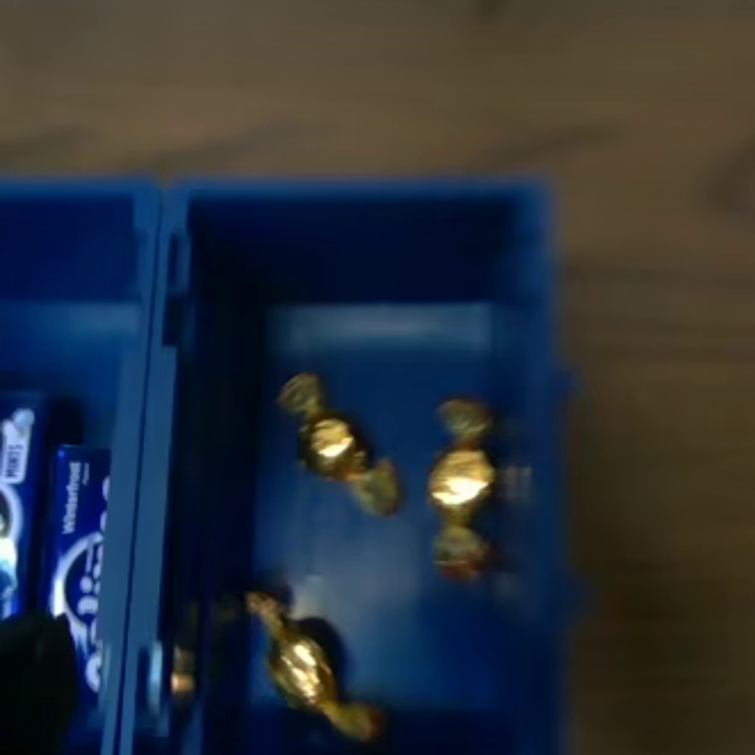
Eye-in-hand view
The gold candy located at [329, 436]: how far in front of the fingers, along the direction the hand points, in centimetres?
13.8 cm.
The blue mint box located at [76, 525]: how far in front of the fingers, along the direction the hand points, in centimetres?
9.8 cm.
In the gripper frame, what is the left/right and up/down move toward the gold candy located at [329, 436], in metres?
It's 0.036 m to the left and 0.059 m down in the gripper's frame.
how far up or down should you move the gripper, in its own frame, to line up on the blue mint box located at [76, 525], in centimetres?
Move the gripper 6.5 cm down.
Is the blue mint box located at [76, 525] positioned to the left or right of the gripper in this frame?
My answer: left.
